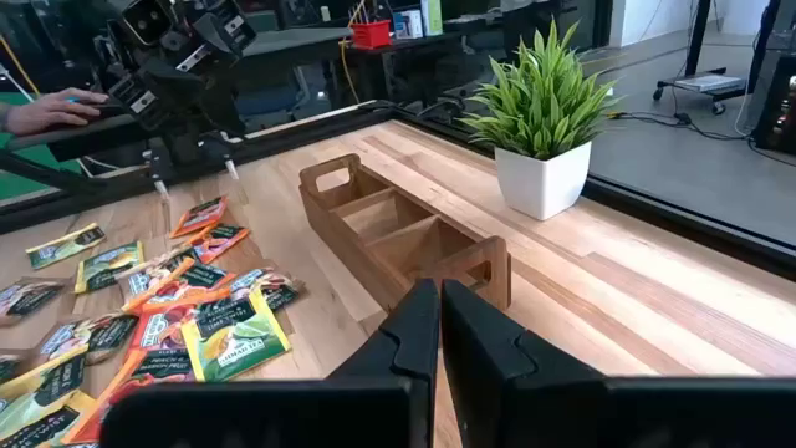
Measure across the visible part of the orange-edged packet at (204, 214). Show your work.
Real size: about 6.2 cm
Edges: (177, 226), (225, 206)
Size in pixels = sqrt((225 - 177)^2 + (226 - 206)^2) = 52 px
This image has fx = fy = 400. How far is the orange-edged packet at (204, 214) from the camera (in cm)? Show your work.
Depth = focal length * real size / size in pixels = 400 * 6.2 / 52 = 47.7 cm
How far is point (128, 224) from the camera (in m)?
0.526
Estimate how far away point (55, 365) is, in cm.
30.7
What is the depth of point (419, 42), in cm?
237.4
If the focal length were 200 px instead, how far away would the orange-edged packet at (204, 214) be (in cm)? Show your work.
Depth = focal length * real size / size in pixels = 200 * 6.2 / 52 = 23.8 cm
